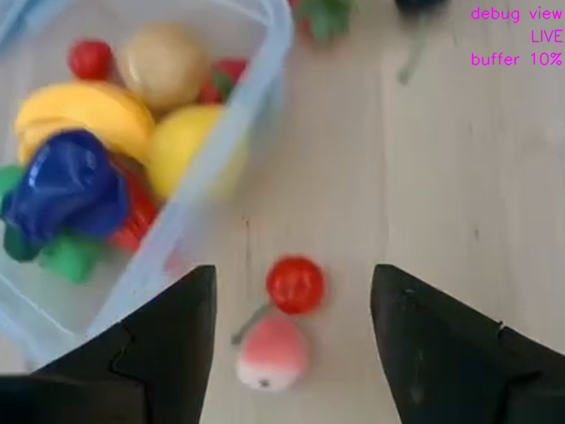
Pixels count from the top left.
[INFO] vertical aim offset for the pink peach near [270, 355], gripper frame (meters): 0.065 down
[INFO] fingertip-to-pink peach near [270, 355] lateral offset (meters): 0.004 left
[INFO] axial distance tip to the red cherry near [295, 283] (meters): 0.079
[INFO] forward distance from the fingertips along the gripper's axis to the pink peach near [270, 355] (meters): 0.061
